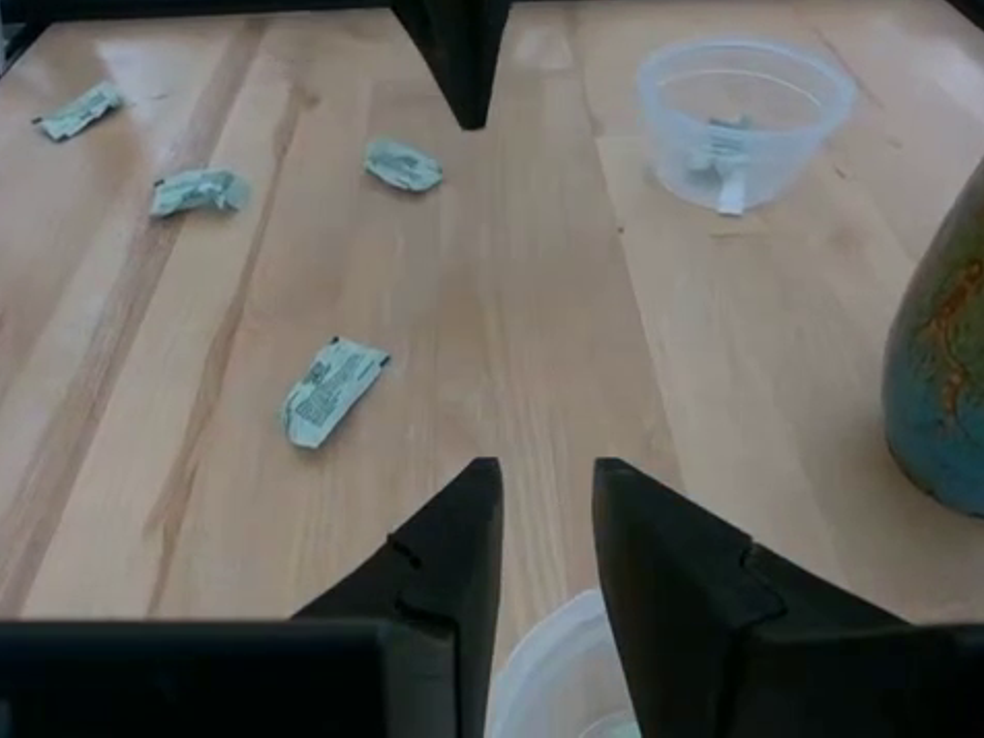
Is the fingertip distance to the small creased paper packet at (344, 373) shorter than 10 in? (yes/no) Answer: yes
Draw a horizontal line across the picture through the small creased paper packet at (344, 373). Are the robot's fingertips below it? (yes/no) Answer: yes
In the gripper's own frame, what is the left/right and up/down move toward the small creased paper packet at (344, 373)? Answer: left by 2.7 in / down by 1.8 in
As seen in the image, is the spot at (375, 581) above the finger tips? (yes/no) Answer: no
